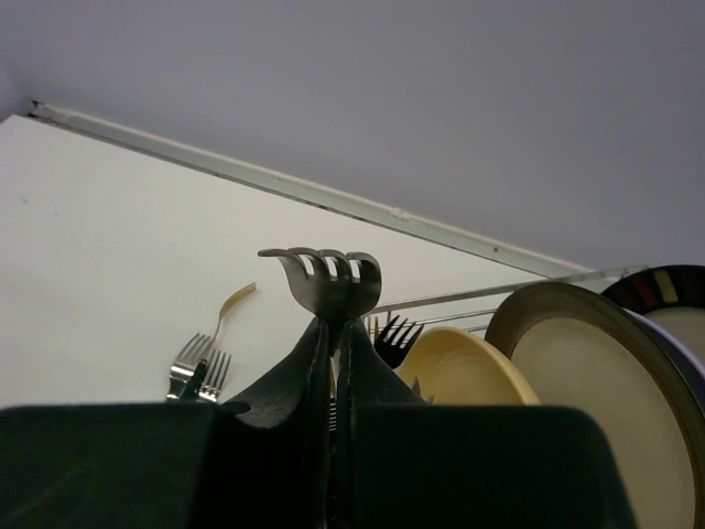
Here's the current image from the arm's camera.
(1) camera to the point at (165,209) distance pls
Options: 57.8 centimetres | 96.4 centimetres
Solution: 57.8 centimetres
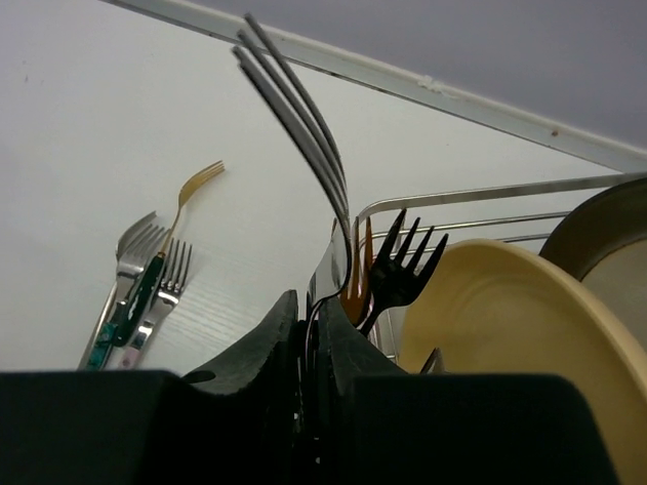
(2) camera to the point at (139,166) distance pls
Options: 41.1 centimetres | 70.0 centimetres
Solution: 41.1 centimetres
